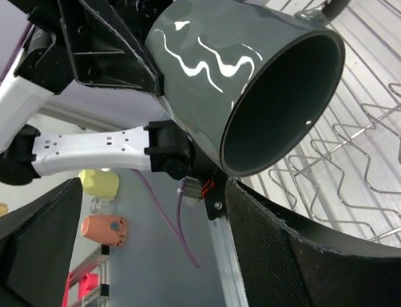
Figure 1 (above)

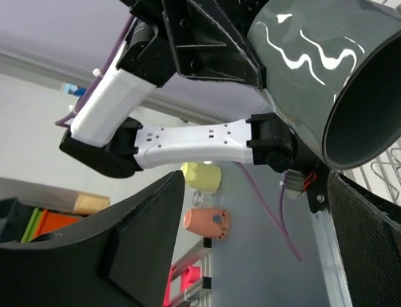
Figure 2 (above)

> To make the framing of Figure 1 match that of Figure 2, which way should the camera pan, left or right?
left
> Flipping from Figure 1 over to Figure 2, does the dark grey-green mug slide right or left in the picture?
right
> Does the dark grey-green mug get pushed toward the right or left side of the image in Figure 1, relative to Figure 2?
left
